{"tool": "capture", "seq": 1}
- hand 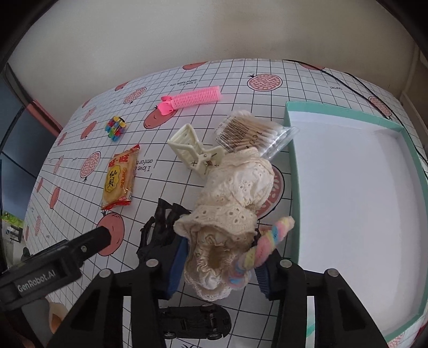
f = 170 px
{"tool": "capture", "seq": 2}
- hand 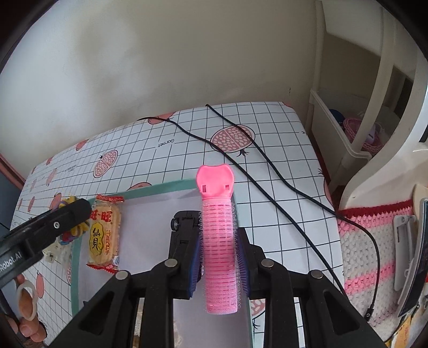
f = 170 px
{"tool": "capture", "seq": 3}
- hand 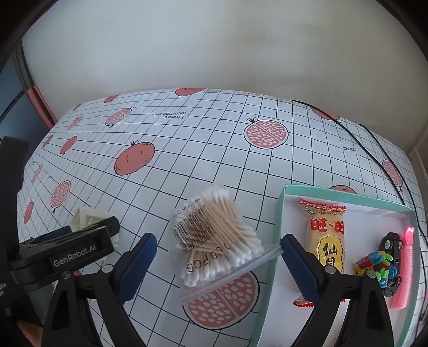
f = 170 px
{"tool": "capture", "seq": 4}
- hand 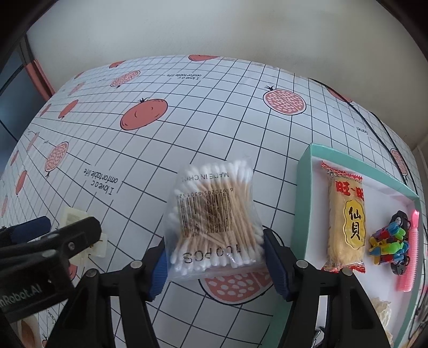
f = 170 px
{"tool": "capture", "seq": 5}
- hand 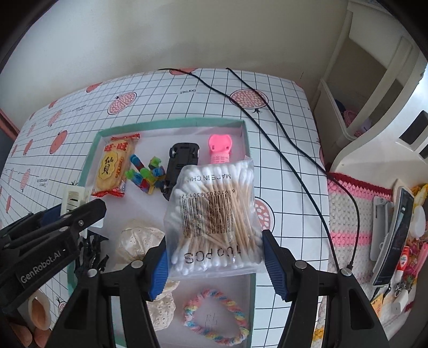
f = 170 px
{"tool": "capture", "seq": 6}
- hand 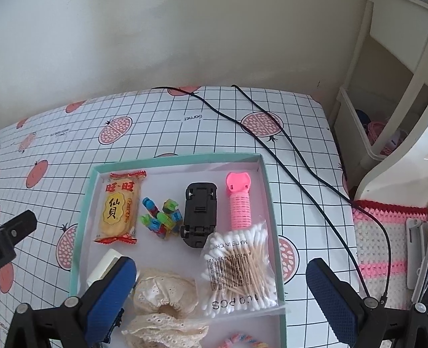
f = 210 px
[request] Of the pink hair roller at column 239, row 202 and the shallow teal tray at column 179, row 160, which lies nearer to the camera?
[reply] The pink hair roller.
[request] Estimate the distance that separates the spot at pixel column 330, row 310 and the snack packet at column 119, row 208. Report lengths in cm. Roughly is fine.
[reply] Around 22 centimeters.
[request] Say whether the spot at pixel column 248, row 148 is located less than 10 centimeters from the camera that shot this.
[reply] No.
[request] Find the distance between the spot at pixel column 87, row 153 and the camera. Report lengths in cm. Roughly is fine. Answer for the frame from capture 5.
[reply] Around 23 centimeters.
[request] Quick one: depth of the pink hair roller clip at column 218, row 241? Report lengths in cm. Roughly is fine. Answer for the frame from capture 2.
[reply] Around 11 centimeters.
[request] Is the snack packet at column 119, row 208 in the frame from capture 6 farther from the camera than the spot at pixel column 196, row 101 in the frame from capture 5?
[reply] No.
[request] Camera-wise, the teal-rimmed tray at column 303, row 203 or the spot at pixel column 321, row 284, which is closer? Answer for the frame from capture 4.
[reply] The spot at pixel column 321, row 284.
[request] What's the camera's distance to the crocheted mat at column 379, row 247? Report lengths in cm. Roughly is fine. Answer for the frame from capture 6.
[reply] Around 20 centimeters.
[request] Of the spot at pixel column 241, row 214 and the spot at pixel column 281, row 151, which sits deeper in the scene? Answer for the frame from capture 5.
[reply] The spot at pixel column 281, row 151.
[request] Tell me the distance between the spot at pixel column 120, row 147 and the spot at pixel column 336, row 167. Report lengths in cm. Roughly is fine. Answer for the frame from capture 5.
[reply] Around 31 centimeters.
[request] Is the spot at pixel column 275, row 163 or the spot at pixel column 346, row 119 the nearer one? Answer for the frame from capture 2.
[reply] The spot at pixel column 275, row 163.
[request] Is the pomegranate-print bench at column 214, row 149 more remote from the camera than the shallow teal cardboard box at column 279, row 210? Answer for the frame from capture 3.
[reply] Yes.
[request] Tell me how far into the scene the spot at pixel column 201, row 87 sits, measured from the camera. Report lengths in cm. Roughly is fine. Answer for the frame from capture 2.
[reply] Around 34 centimeters.
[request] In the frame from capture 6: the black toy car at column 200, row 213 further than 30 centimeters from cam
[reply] No.
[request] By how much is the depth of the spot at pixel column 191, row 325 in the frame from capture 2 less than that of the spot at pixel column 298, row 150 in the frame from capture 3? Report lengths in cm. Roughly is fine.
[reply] 8 centimeters.
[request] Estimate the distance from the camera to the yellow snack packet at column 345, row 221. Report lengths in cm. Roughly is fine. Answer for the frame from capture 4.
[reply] Around 10 centimeters.
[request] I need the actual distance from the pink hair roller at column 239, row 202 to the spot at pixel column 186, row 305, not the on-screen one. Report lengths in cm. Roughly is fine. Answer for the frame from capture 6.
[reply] Around 12 centimeters.
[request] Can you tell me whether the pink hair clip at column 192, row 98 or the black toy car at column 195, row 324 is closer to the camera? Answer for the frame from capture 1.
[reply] The black toy car.
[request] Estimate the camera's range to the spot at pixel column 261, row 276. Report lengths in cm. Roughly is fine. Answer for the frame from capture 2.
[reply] Around 7 centimeters.
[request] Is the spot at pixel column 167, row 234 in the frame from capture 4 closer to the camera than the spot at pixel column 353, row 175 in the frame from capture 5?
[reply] Yes.
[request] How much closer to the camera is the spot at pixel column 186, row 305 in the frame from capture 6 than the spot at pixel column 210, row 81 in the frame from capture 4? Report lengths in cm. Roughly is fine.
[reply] 6 centimeters.
